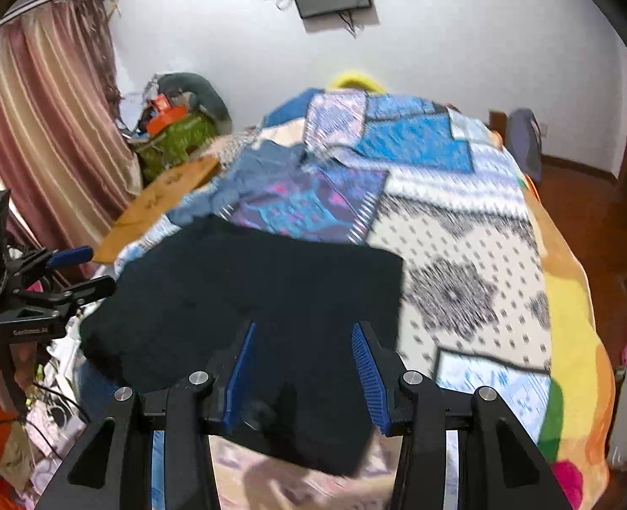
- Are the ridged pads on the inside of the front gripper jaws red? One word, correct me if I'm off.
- Blue
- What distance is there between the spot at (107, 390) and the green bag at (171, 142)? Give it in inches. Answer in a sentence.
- The green bag at (171, 142) lies at a distance from the spot at (107, 390) of about 62.1 in.
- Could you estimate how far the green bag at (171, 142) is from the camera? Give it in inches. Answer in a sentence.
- The camera depth at the green bag at (171, 142) is 52.1 in.
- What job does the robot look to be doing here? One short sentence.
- It looks to be handling or folding a dark cloth laid on a bed.
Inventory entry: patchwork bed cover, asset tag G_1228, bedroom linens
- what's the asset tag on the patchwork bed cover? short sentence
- The asset tag is G_1228.
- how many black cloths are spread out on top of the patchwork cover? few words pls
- Just one
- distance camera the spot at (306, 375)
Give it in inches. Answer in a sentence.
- In camera coordinates, the spot at (306, 375) has a depth of 6.6 in.
